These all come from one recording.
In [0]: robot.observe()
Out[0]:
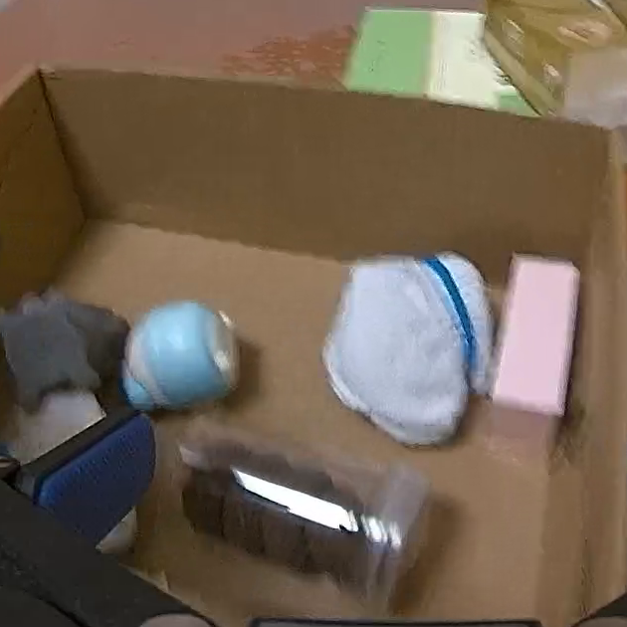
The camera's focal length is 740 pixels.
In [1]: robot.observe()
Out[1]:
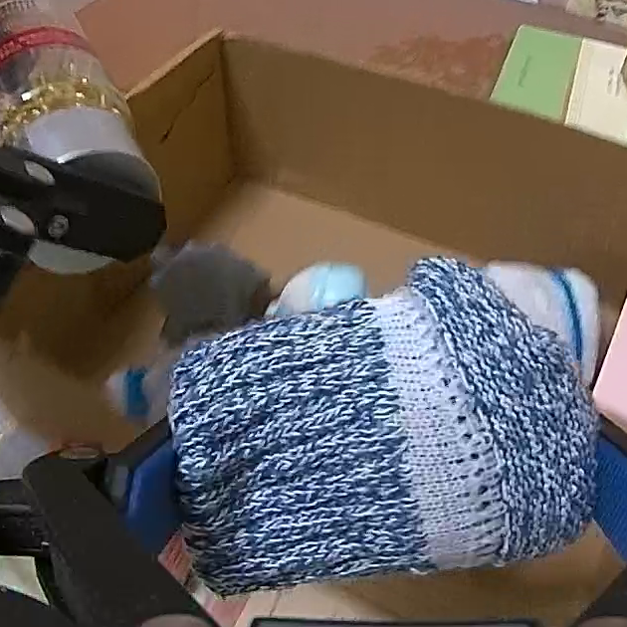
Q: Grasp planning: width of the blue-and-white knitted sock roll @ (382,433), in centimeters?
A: 4.5
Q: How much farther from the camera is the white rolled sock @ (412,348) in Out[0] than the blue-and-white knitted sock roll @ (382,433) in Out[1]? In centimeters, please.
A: 19.3
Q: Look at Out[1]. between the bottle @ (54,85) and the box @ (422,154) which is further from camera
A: box
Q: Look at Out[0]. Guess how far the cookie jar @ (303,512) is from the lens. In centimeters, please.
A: 24.1
